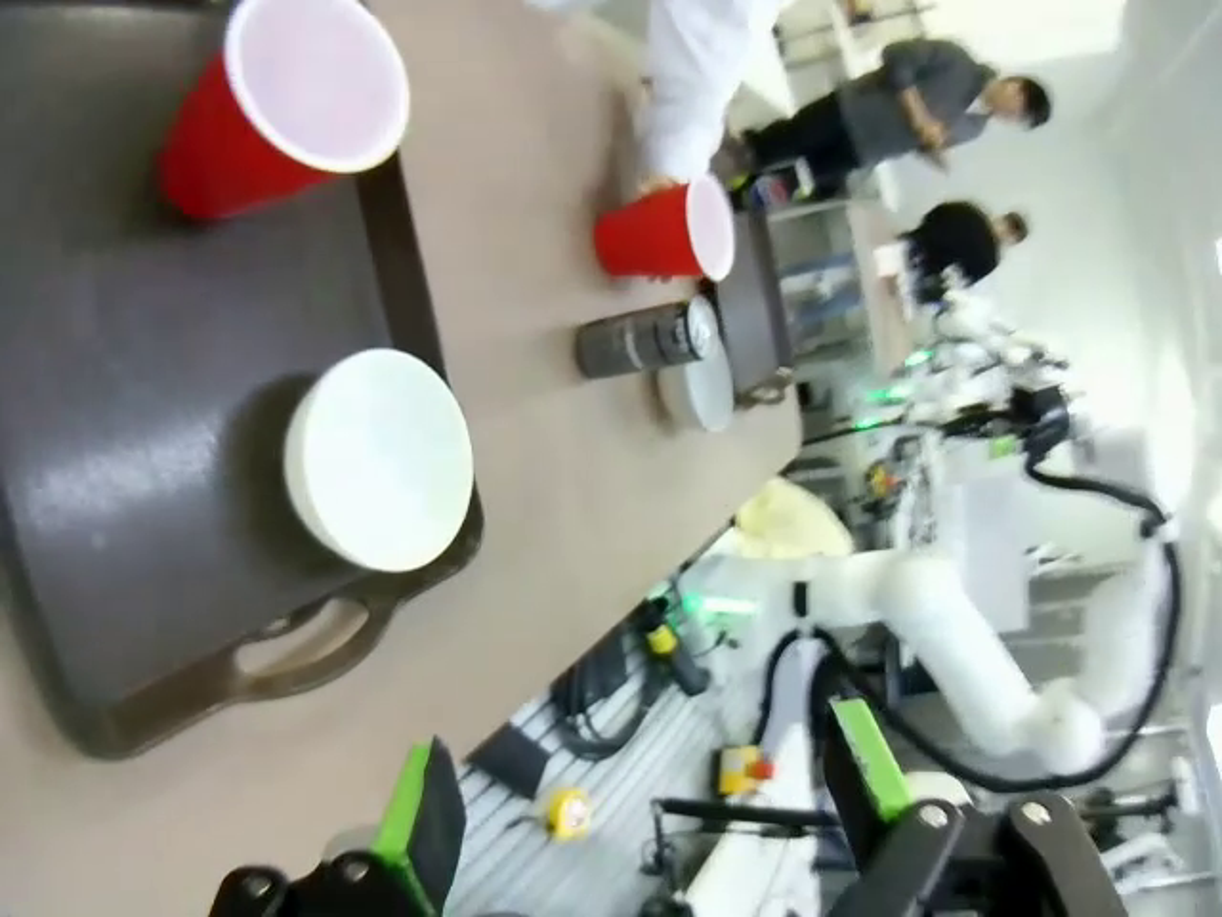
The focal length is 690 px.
<question>The can at (x=676, y=333) less wide than 3 cm?
A: No
B: Yes</question>
<answer>A: No</answer>
<question>In this image, which is closer: the bowl at (x=379, y=467) or the can at (x=676, y=333)?
A: the bowl
B: the can</question>
<answer>A: the bowl</answer>
<question>Okay, and how long is the can at (x=676, y=333)?
A: 12 cm
B: 8 cm</question>
<answer>A: 12 cm</answer>
